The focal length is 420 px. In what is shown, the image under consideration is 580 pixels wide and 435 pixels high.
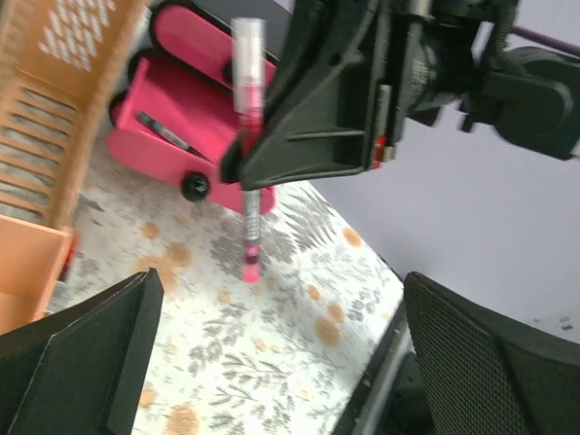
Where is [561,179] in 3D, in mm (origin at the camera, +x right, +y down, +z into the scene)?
(410, -57, 630)

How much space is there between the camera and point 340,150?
246mm

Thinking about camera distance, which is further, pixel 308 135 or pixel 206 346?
pixel 206 346

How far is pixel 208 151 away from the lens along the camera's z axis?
47.7 centimetres

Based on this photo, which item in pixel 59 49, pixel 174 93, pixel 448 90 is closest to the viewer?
pixel 448 90

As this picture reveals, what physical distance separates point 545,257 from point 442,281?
169 millimetres

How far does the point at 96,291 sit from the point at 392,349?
38.7 centimetres

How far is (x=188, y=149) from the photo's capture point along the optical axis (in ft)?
1.462

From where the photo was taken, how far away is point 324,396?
0.444 metres

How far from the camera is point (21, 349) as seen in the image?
0.075 meters

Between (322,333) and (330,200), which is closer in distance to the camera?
(322,333)

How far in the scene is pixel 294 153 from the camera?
8.90 inches

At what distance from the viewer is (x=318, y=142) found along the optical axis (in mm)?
236

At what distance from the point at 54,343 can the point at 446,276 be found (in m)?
0.752

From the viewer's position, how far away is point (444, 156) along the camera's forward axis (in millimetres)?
689

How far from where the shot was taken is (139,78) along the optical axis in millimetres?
430

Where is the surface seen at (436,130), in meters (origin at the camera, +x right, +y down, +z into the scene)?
(0.238, -0.141, 0.683)

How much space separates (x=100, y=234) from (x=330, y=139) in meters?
0.269

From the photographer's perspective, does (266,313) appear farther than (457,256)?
No

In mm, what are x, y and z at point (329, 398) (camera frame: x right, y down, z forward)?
(42, 195, 446)

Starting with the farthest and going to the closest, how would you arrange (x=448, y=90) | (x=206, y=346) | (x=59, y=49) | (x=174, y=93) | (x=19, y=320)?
(x=174, y=93) > (x=59, y=49) > (x=206, y=346) > (x=19, y=320) > (x=448, y=90)

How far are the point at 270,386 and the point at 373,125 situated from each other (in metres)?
0.289

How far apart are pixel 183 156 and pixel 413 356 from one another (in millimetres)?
403
